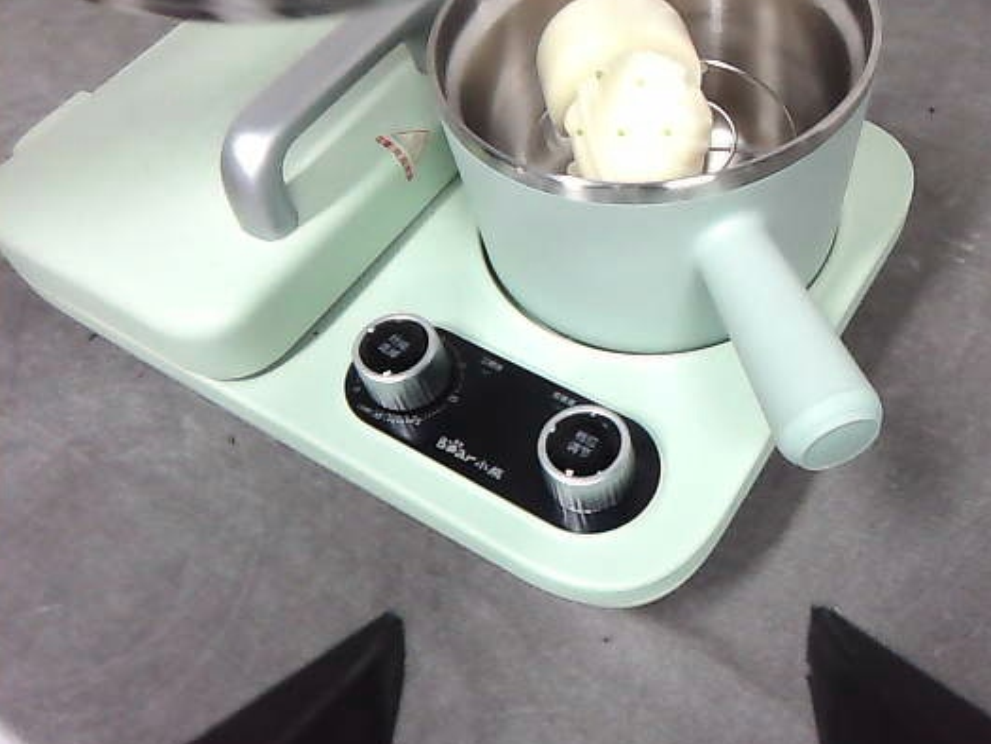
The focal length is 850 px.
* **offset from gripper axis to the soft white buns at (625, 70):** Right by 0.01 m and up by 0.08 m
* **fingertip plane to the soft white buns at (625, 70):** 0.23 m
